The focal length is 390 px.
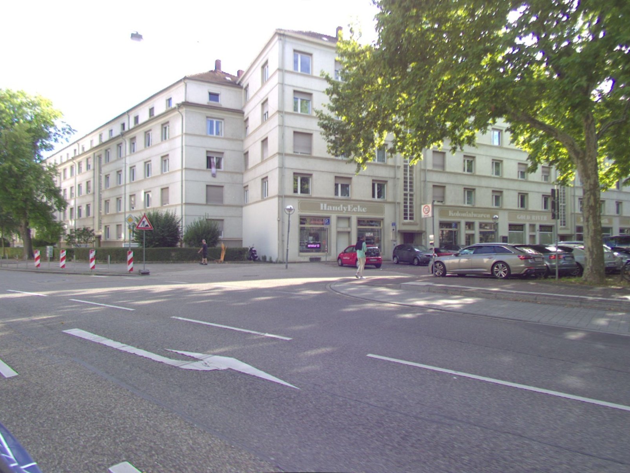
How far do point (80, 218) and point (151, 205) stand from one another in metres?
21.6

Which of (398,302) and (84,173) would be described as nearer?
(398,302)

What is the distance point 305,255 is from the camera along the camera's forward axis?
29.6m

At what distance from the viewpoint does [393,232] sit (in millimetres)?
32492

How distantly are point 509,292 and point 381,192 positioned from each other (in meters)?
22.7

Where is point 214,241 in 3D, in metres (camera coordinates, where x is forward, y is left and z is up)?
(29.18, 7.48, -0.38)

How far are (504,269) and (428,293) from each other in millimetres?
5155

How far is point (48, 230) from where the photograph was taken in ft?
131

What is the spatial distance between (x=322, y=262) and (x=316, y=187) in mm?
5543

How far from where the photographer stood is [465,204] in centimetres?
3730

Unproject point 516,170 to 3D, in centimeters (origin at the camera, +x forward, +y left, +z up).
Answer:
(4037, -2054, 649)

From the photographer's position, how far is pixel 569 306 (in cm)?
991

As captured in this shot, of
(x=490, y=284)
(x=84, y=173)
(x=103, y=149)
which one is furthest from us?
(x=84, y=173)

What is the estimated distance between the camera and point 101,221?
4781cm

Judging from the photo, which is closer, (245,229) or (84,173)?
(245,229)

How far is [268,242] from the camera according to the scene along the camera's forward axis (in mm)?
30247

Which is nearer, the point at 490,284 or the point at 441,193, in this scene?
the point at 490,284

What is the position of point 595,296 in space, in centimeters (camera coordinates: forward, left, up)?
(1041, -734, -152)

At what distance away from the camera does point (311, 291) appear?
12364 mm

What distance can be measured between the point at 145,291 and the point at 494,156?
36.3m

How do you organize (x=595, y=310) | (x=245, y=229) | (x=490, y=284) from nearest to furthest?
(x=595, y=310) → (x=490, y=284) → (x=245, y=229)

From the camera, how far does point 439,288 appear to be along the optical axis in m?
12.3

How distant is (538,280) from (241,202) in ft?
88.4
